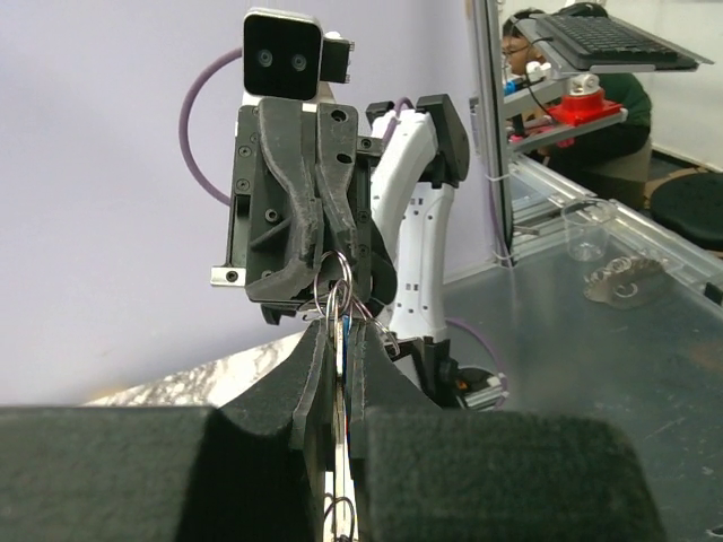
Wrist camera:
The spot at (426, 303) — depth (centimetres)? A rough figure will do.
Close to 54 cm.
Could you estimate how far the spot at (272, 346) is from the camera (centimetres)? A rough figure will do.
About 84 cm from the camera.
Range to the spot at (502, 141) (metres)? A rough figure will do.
I'd say 0.74 m.
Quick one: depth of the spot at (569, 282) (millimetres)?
I'd say 789 mm.
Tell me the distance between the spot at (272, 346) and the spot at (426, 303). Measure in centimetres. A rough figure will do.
The distance is about 40 cm.
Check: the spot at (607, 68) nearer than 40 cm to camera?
Nope.
